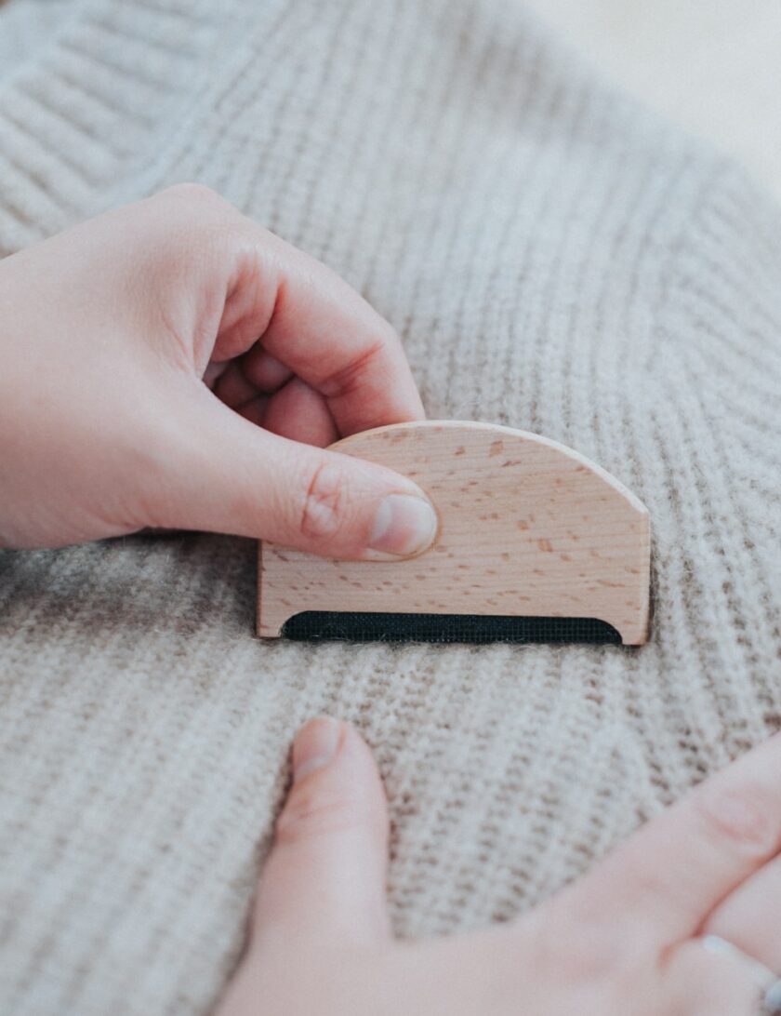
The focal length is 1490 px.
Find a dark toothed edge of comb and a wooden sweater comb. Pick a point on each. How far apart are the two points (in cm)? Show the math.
Dark toothed edge of comb: pixel (441, 629), depth: about 33.0 cm
Wooden sweater comb: pixel (481, 552), depth: about 32.2 cm
Gap across the image: about 1.9 cm
Depth gap = 33.0 - 32.2 = 0.8 cm
Straight-line distance = sqrt(gap across the image^2 + depth gap^2) = sqrt(1.9^2 + 0.8^2) = 2.1 cm
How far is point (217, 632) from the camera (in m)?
0.337
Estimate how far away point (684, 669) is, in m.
0.316
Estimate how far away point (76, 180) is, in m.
0.414
